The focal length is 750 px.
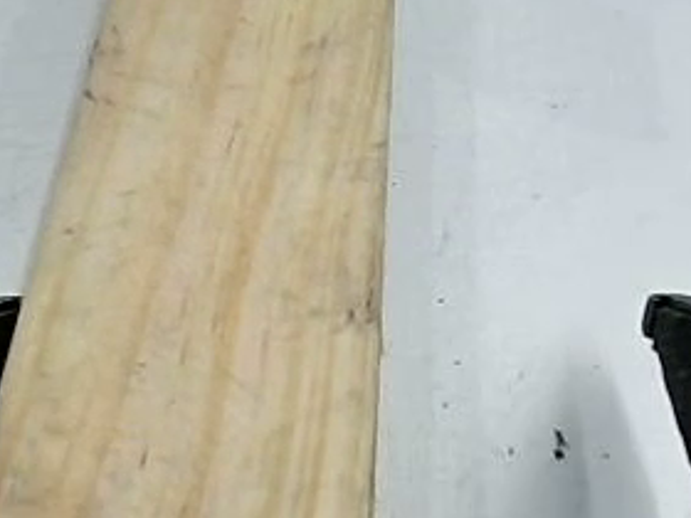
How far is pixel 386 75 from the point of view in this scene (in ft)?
0.325

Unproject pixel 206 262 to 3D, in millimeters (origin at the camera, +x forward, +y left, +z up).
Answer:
(86, 16, 0)

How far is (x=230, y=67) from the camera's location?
0.098 m

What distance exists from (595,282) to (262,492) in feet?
0.218

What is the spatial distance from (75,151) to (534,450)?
7.3 cm

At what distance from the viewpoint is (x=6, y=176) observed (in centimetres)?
11.6

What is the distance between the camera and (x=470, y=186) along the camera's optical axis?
122 mm

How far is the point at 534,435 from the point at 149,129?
6.7 centimetres

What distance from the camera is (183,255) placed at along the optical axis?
0.086 meters

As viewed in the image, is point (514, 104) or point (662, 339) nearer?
point (662, 339)

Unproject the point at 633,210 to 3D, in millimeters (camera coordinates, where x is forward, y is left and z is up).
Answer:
(123, -47, 8)

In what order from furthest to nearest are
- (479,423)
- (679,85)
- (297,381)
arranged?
(679,85), (479,423), (297,381)

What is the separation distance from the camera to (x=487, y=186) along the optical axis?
4.81 inches

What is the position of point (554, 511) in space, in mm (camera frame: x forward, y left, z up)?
(101, -28, -34)

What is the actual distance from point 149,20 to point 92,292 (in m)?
0.036

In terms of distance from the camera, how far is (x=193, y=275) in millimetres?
85

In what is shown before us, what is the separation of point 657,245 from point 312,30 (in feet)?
0.213

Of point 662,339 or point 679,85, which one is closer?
point 662,339

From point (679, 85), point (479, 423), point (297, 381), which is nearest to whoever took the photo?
point (297, 381)

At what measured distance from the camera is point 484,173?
0.123 m

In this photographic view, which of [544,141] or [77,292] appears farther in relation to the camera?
[544,141]

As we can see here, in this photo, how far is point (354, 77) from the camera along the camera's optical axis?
99mm
